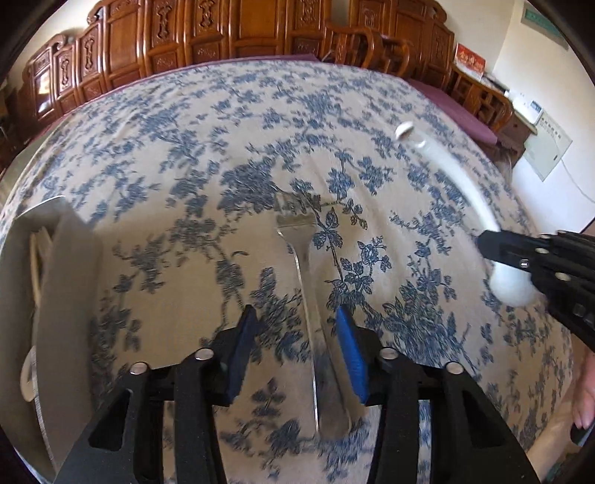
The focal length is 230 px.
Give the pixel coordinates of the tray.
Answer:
(63, 268)

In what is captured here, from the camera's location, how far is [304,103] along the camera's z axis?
0.273 meters

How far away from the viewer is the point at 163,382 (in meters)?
0.061

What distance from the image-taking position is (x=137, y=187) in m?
0.173

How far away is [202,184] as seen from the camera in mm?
179

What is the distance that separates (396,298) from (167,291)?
153 mm

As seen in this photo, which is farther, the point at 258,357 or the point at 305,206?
the point at 305,206

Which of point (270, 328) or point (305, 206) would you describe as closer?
point (270, 328)

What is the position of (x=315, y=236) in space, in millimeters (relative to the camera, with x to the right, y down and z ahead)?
(13, -12, 162)

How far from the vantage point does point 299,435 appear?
9.8 centimetres

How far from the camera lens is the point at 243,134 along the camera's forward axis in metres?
0.220

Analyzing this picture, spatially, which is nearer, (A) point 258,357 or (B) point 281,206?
(A) point 258,357

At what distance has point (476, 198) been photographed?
0.107 meters

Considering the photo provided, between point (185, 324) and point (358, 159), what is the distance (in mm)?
211

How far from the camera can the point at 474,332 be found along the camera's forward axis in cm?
13.4

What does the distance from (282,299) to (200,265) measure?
0.192 ft

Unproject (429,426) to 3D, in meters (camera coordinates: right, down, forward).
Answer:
(0.088, 0.115, 0.099)

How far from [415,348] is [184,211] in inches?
7.73
